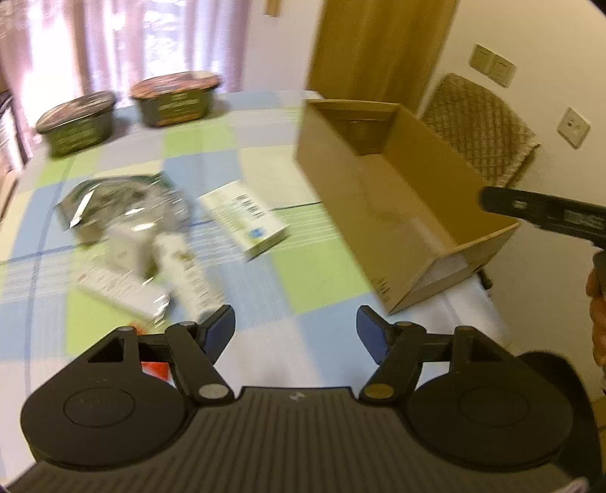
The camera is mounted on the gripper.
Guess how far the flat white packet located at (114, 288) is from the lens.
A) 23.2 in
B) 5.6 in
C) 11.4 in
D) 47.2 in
C

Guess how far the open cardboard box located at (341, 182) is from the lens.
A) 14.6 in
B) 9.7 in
A

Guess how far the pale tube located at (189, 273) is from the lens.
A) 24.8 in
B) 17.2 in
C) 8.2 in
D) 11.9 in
D

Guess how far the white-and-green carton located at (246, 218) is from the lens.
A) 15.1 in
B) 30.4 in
A

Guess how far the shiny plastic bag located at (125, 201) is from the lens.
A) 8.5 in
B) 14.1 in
B

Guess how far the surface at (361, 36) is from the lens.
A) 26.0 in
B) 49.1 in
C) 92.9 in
A

